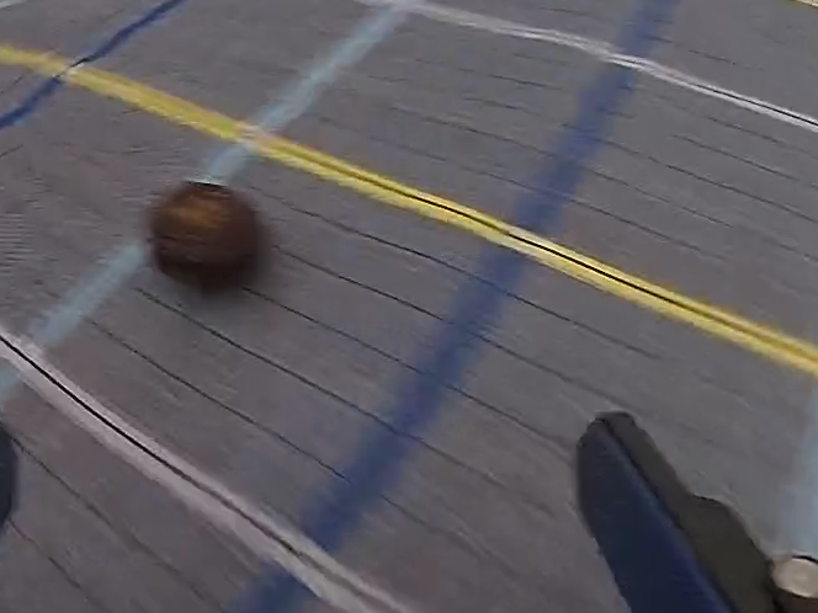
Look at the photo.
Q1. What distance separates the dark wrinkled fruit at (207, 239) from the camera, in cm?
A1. It's about 20.5 cm away.

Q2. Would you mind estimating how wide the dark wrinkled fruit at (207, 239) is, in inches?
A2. Maybe 1.2 in.

